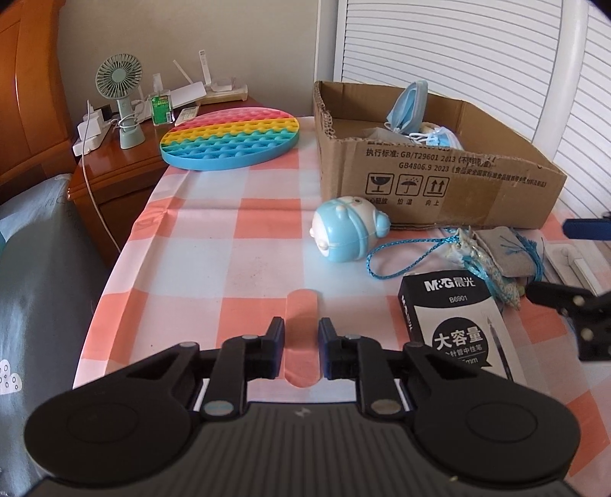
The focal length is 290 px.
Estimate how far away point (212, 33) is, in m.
0.63
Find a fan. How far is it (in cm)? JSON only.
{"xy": [119, 73], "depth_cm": 39.7}
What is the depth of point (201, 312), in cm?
17.6
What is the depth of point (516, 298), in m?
0.17
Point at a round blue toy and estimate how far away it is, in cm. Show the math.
Pixel: (346, 228)
Endpoints: (320, 252), (371, 203)
Span in the image = √((371 - 320)² + (252 - 203)²) = 71 px
Actual span ≈ 4.8 cm
Distance from the camera = focal length × actual span / span in the image = 290 × 4.8 / 71 = 19.6 cm
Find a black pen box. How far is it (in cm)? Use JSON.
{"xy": [450, 311], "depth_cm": 15.2}
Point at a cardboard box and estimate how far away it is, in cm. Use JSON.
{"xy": [501, 182], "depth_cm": 19.5}
